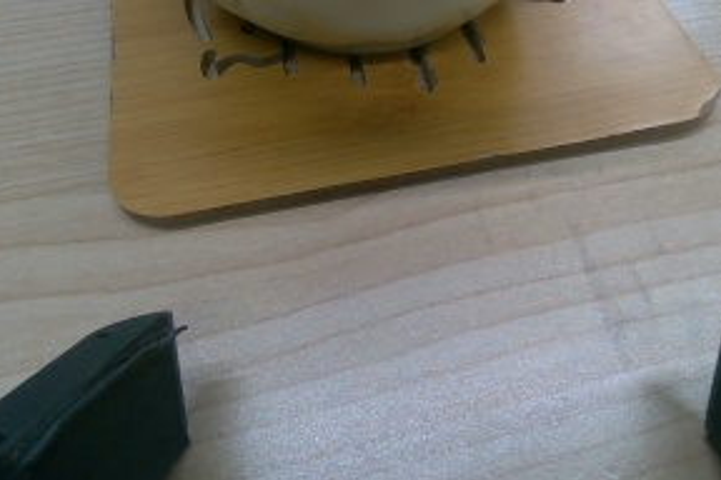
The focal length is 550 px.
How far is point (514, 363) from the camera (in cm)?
10.1
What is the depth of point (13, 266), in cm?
11.1
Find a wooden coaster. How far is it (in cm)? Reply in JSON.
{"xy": [239, 143], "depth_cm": 12.2}
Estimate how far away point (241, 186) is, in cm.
11.7
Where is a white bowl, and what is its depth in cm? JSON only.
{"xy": [346, 26], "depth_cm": 11.2}
